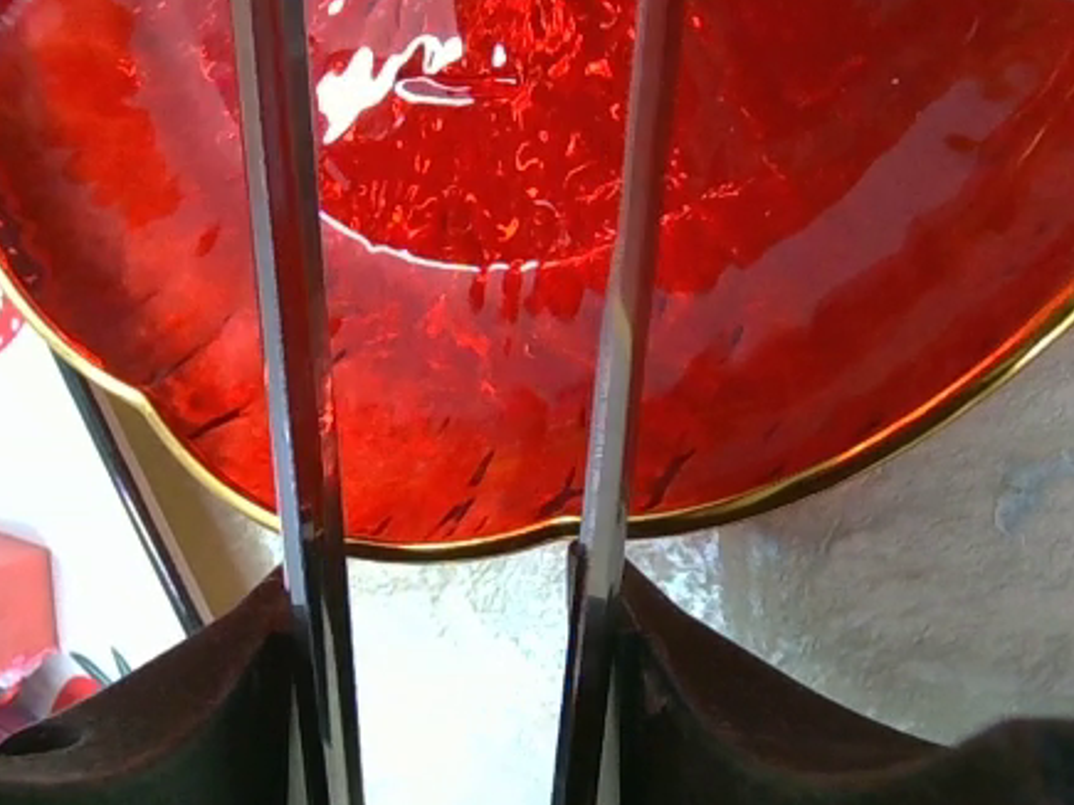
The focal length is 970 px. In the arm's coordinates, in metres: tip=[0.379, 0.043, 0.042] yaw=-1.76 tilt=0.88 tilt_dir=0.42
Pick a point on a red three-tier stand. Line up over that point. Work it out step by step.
Red three-tier stand: at (472, 141)
Where the gripper would land: (455, 552)
Gap right in the picture ~ -0.010 m
Gap up in the picture ~ 0.063 m
Picture right, in the arm's axes = (cos(yaw), sin(yaw)) = (cos(-1.76), sin(-1.76)) = (-0.188, -0.982)
Picture up, in the arm's axes = (-sin(yaw), cos(yaw)) = (0.982, -0.188)
Move = gap right * picture right + gap up * picture up = -0.010 * (-0.188, -0.982) + 0.063 * (0.982, -0.188) = (0.064, -0.002) m
Goal = tip + move = (0.379, 0.043) + (0.064, -0.002) = (0.443, 0.041) m
Distance to move = sqrt(0.064**2 + (-0.002)**2) = 0.064 m
Lined up before moving (within 0.02 m)? 0.064 >= 0.02, so no
